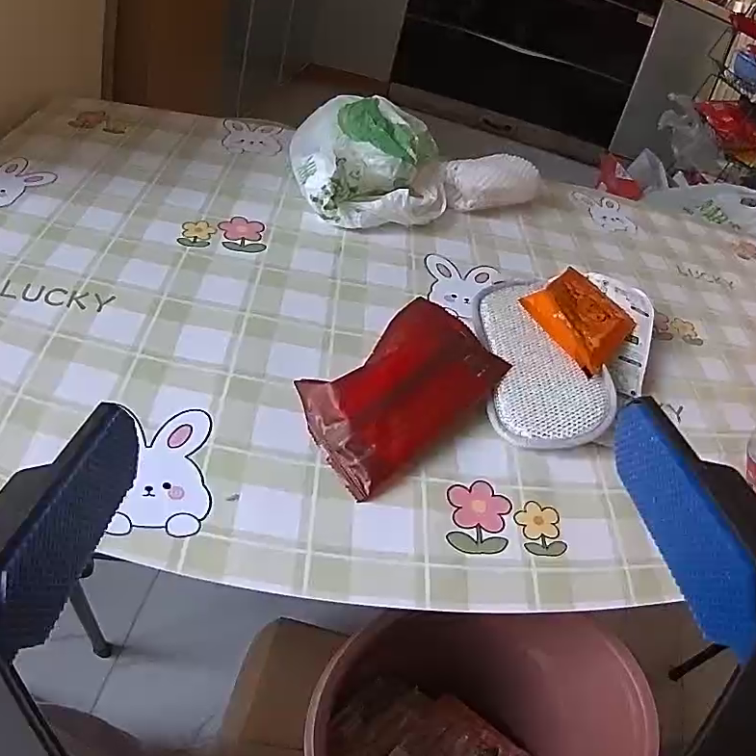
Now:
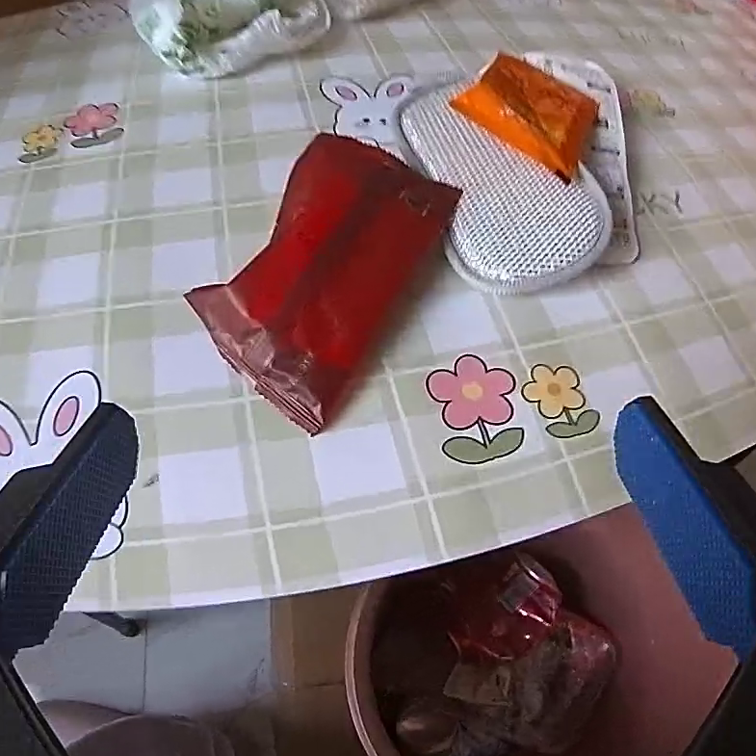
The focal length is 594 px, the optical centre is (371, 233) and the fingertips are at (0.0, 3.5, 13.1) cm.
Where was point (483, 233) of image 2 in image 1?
[518, 400]
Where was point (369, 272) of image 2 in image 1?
[429, 405]
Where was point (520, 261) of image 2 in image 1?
[539, 426]
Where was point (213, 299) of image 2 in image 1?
[316, 389]
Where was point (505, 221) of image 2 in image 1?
[536, 395]
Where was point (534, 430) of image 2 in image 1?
[516, 543]
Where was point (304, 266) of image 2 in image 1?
[385, 388]
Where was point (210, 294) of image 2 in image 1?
[314, 386]
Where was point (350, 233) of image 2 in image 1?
[422, 375]
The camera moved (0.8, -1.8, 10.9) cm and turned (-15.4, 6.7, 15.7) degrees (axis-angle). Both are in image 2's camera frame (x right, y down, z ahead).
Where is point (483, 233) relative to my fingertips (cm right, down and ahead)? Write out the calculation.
Match in image 1: (518, 400)
Lens distortion: too large to triangulate
Depth ≈ 31.0 cm
Right of the camera = (x - centre x) * depth / focal length = (483 - 371) * 31.0 / 594 = 5.8 cm
Down from the camera = (y - centre y) * depth / focal length = (233 - 233) * 31.0 / 594 = 0.0 cm
Offset = (right, down, depth) - fingertips = (5.8, 0.0, 31.0) - (0.0, 3.5, 13.1) = (5.8, -3.5, 17.9) cm
Would the fingertips close on that exact spot? no
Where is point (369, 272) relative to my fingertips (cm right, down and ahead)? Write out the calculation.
Match in image 1: (429, 405)
Lens distortion: too large to triangulate
Depth ≈ 27.3 cm
Right of the camera = (x - centre x) * depth / focal length = (369 - 371) * 27.3 / 594 = -0.1 cm
Down from the camera = (y - centre y) * depth / focal length = (272 - 233) * 27.3 / 594 = 1.8 cm
Offset = (right, down, depth) - fingertips = (-0.1, 1.8, 27.3) - (0.0, 3.5, 13.1) = (-0.1, -1.7, 14.2) cm
Would the fingertips close on that exact spot? no
